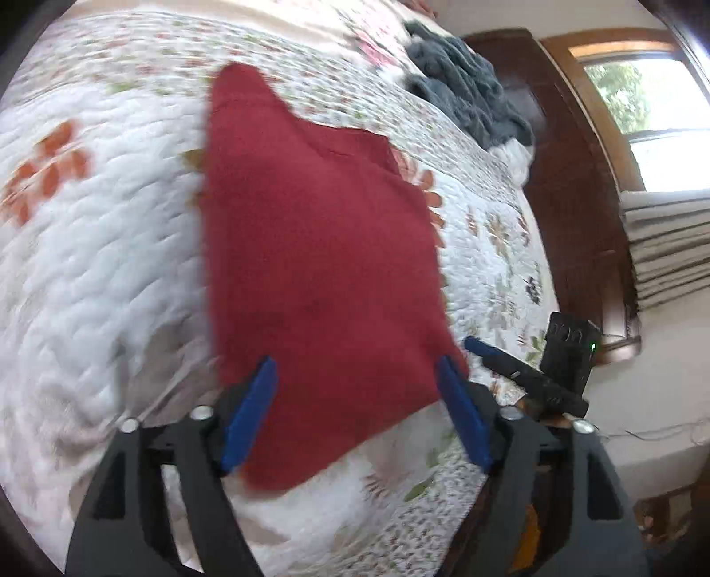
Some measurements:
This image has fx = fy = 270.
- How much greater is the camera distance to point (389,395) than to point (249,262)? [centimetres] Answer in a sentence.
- Relative to the camera, point (389,395) is deeper than point (249,262) by 4.3 cm.
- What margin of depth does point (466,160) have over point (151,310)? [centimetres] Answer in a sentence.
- Point (466,160) is farther from the camera than point (151,310) by 42.4 cm.
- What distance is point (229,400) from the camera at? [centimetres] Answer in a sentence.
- The distance from the camera to point (229,400) is 8.1 cm.
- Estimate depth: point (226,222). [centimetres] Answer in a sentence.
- The camera sees point (226,222) at a depth of 14.7 cm.
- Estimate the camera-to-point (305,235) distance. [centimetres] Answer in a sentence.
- Along the camera's viewing axis, point (305,235) is 16.9 cm out.
